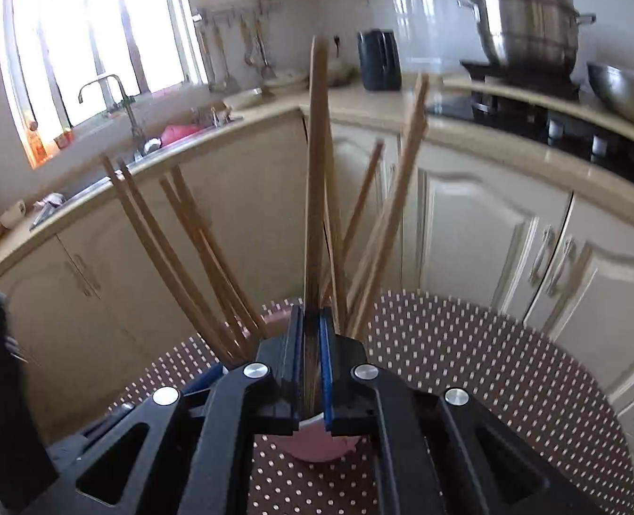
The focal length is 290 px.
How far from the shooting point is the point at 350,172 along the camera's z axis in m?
0.857

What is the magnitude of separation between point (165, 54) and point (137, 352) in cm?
134.6

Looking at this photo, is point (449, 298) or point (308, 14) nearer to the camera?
point (449, 298)

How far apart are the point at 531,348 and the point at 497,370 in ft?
0.169

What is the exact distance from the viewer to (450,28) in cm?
77.1

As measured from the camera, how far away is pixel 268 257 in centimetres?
108.1

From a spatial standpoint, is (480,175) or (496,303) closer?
(480,175)

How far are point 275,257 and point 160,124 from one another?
2.665ft

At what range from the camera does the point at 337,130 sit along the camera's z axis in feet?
2.616

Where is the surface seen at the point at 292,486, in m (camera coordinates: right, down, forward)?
(-0.019, 0.192, 0.185)

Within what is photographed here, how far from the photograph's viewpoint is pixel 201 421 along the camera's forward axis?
2.63 inches

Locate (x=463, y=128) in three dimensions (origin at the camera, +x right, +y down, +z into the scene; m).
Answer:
(0.297, -0.256, 0.490)

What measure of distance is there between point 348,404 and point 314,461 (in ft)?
0.611

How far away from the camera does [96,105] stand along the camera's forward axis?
3.042 ft

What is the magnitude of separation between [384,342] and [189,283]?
205mm

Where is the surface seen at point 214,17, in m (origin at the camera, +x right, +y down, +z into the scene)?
(-0.483, -1.127, 0.953)

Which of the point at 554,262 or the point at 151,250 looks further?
the point at 554,262

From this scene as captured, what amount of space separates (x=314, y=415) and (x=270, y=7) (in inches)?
64.71

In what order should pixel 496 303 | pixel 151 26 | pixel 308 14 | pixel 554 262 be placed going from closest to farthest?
pixel 554 262, pixel 496 303, pixel 151 26, pixel 308 14

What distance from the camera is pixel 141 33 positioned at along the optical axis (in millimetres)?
870

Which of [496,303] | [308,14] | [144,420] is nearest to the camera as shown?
[144,420]

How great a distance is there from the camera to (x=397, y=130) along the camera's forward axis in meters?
0.604

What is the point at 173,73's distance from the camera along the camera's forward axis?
108.2 cm
